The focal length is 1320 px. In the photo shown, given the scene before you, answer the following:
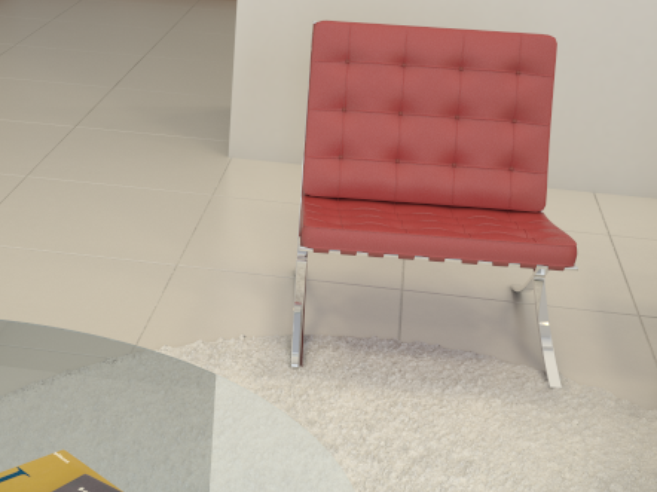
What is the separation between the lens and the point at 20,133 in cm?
529

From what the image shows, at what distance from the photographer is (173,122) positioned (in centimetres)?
560

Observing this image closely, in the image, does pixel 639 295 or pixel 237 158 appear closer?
pixel 639 295

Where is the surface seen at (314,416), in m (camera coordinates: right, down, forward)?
(-0.04, 0.41, 3.25)

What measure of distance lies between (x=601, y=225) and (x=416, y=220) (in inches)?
54.2

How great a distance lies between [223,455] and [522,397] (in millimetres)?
1366

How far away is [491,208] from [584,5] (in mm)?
1398

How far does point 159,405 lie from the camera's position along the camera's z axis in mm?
2395

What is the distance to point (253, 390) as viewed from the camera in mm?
3350

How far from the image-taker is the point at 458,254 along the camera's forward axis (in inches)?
133

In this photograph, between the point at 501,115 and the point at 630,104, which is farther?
the point at 630,104

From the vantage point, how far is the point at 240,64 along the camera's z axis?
199 inches

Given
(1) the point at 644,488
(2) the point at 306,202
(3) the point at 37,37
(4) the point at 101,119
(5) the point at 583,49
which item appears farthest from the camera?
(3) the point at 37,37

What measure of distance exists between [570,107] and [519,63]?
1.29m

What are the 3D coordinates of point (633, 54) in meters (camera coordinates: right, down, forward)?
(1.12, -0.71, 4.93)

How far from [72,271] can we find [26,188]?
2.61 ft

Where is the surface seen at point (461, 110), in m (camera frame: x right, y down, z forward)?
(0.38, -0.39, 3.80)

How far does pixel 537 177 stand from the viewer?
12.5 ft

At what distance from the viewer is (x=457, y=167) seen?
12.5ft

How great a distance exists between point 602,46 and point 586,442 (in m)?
2.10

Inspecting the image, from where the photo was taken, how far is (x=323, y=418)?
3241 mm

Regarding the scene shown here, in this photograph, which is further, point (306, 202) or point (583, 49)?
point (583, 49)

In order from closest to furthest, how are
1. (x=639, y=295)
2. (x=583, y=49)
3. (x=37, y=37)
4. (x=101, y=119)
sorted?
(x=639, y=295) → (x=583, y=49) → (x=101, y=119) → (x=37, y=37)
